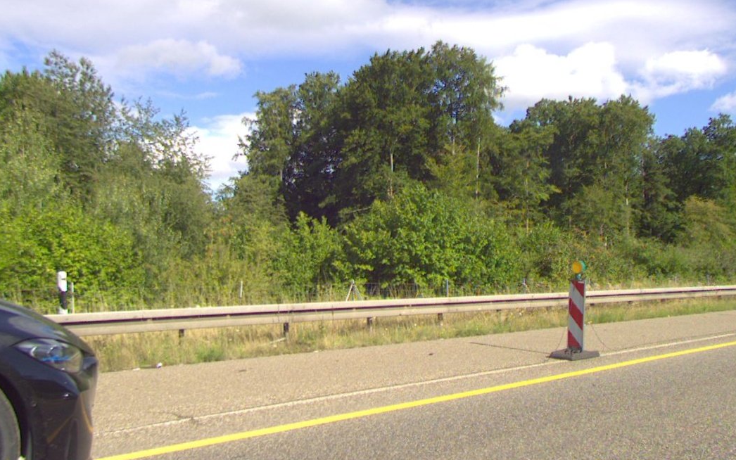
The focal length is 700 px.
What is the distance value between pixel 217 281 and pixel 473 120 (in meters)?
59.4

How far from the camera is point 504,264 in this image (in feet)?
89.9

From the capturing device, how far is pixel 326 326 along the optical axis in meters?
12.2

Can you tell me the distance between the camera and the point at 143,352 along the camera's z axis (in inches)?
379

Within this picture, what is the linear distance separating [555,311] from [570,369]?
292 inches

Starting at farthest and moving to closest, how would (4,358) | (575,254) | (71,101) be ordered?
(71,101), (575,254), (4,358)

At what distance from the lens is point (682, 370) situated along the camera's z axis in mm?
9610

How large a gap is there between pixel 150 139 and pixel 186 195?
5.78 metres

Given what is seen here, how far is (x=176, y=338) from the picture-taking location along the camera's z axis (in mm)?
10194

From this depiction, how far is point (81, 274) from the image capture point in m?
18.7

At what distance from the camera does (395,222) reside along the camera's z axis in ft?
83.6

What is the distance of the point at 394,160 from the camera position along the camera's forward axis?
7533cm

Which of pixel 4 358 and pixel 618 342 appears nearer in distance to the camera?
pixel 4 358

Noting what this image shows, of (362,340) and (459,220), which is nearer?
(362,340)

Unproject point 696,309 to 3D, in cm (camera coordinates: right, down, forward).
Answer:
(954, 223, 2072)

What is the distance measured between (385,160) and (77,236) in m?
56.0

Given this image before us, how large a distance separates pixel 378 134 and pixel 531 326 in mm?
57575

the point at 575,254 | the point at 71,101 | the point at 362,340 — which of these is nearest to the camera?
the point at 362,340

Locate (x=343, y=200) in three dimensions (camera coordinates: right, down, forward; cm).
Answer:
(-273, -304, 7517)

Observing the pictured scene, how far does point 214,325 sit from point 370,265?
558 inches

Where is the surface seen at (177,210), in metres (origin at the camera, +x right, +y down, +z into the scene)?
(-13.72, -1.31, 49.75)

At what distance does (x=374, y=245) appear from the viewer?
24.9 m

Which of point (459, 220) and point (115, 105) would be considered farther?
point (115, 105)
